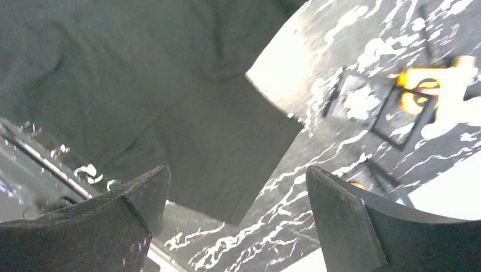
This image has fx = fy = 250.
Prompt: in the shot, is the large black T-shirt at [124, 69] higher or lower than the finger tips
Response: higher

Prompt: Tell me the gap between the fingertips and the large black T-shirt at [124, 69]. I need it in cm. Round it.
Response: 22

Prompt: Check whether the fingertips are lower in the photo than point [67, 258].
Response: no

